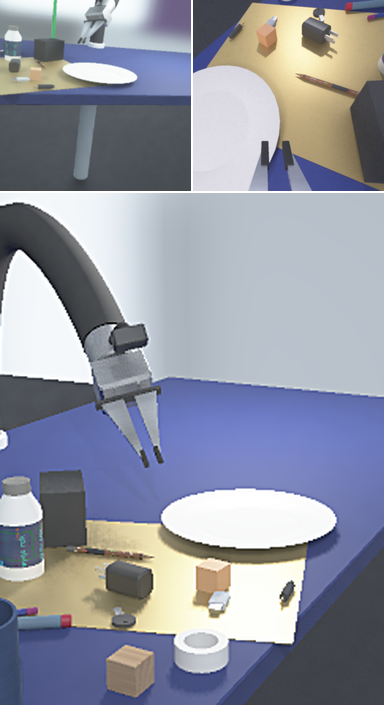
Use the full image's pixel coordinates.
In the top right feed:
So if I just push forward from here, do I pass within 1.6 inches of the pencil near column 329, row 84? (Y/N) N
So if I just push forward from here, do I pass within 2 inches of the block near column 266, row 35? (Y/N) N
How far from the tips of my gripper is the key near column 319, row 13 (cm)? 30 centimeters
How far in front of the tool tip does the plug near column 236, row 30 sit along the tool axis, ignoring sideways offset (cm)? 26 centimeters
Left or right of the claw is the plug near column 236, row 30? left
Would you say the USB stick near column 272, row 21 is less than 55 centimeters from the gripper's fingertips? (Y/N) Y
